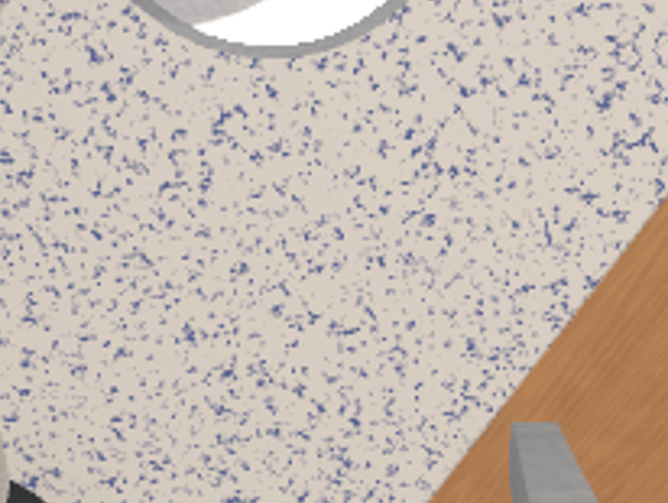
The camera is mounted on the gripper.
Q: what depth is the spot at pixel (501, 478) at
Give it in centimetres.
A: Around 147.9 centimetres.
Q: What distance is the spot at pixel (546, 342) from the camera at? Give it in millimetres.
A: Close to 383 millimetres.
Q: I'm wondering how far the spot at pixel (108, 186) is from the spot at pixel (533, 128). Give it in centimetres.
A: My estimate is 12.9 centimetres.
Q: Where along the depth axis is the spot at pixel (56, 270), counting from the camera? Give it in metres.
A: Close to 0.369 metres.
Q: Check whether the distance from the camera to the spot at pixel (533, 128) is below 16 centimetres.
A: No
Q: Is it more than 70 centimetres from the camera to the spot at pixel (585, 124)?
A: No
